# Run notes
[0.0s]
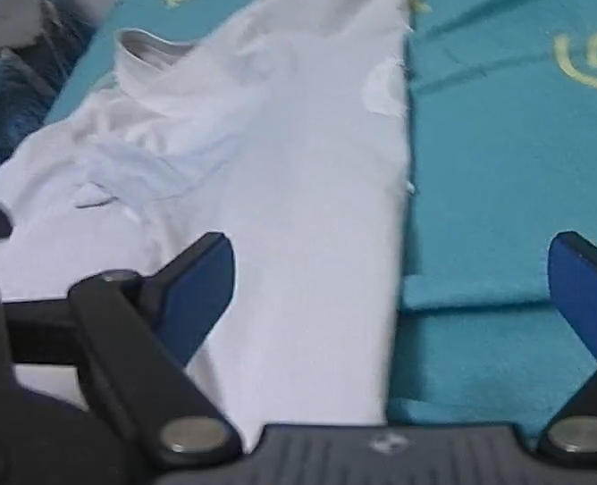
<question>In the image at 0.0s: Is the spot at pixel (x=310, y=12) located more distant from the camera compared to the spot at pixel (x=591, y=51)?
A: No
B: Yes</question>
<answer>B</answer>
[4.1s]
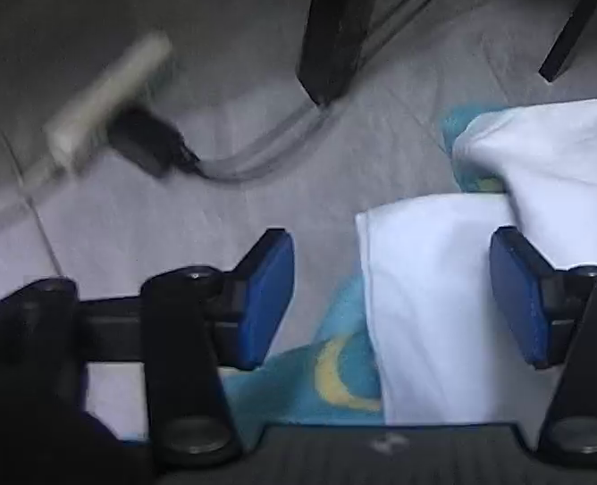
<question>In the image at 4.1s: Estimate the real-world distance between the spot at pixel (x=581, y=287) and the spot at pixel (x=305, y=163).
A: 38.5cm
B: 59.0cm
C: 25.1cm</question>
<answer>B</answer>
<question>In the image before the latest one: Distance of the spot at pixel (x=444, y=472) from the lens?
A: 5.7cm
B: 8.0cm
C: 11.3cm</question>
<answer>A</answer>
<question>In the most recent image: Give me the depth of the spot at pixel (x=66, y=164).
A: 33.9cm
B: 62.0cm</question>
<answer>B</answer>
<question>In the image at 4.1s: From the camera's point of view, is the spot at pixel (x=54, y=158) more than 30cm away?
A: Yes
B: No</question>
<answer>A</answer>
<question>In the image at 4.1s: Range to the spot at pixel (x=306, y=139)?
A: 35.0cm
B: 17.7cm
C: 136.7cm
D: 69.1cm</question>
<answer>D</answer>
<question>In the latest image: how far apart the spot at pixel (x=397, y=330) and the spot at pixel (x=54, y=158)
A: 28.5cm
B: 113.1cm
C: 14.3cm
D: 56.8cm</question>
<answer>D</answer>
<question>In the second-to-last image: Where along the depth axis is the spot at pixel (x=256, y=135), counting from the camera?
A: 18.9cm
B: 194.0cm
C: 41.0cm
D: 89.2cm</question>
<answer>C</answer>
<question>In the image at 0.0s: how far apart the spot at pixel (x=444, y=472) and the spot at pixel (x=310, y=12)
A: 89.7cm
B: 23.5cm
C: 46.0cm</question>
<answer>C</answer>
